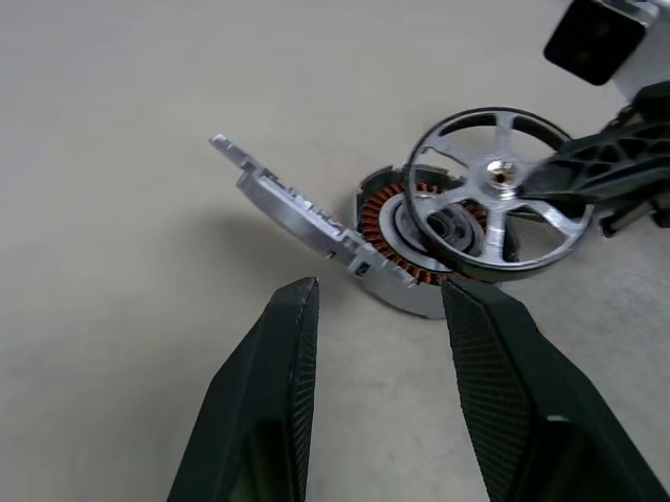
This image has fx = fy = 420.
### Is point (382, 426) more than 20 inches from where the picture was taken?
No.

### How much distance separates the camera from point (655, 349)? Use inches. A rough figure will do. Write numbers in words.
Nine inches.

### What's the range from the camera to point (344, 234)? Use inches. A rough figure will do. Write numbers in words.
Six inches.

### Please report the distance between the lens and point (639, 55). Use inches. A rough figure will do. Write numbers in words.
Seven inches.

### Tell me the distance from the viewpoint to point (509, 165). Use inches. A rough figure will do. Write numbers in words.
Seven inches.

### distance camera point (653, 289)
Use inches. A rough figure will do. Write numbers in words.
Ten inches.

### Please compute the straight-line distance between point (382, 426) and point (639, 55). Use inches. A rough figure will do. Write numbers in words.
Eight inches.

